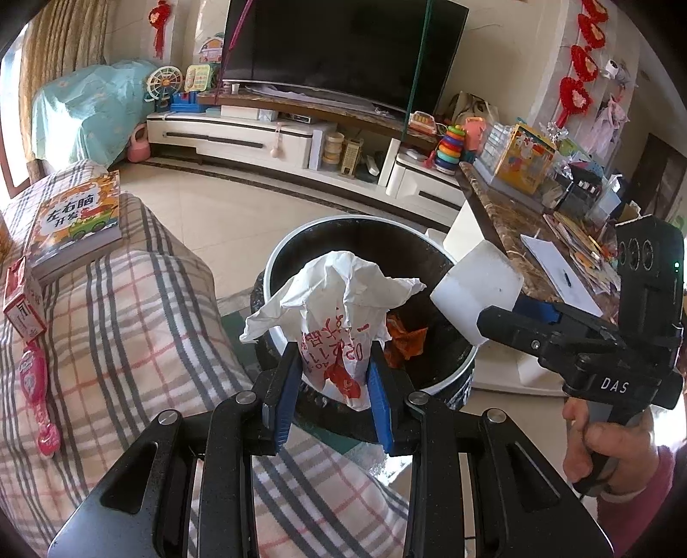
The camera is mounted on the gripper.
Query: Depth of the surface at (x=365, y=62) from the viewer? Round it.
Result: 92cm
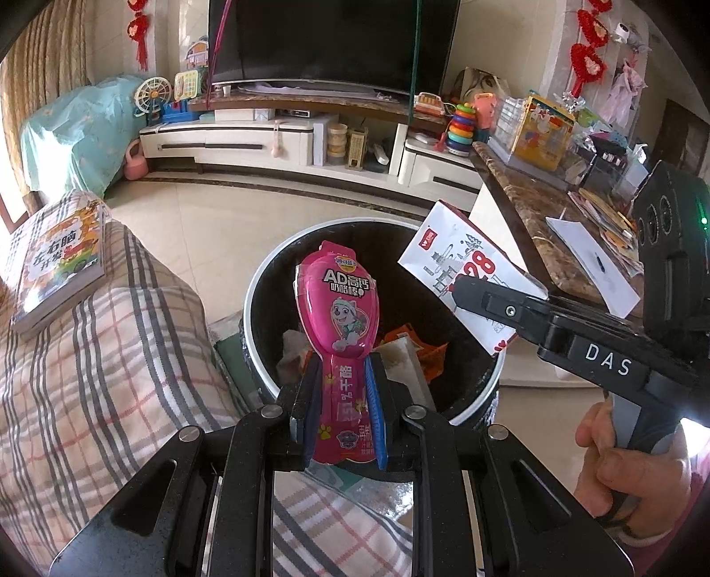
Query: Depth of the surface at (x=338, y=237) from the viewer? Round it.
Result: 25cm
